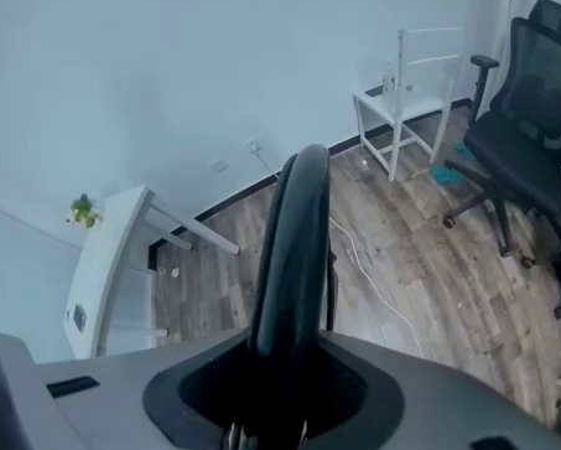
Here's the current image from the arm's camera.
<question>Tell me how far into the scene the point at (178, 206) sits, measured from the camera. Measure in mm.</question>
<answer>1401</answer>
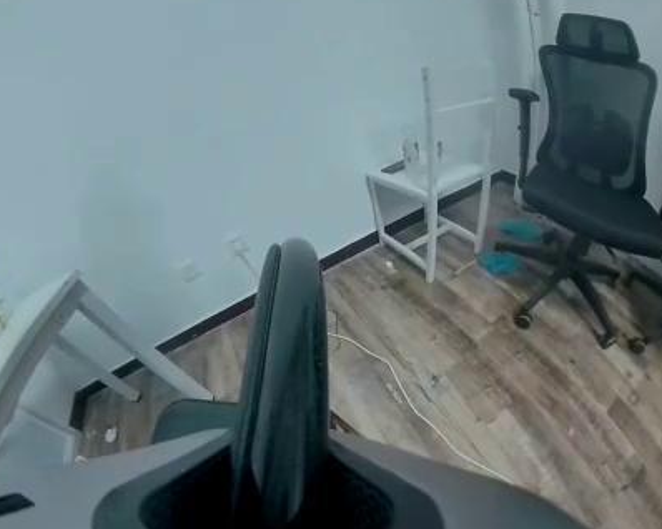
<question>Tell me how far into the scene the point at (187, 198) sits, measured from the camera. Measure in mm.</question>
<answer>913</answer>
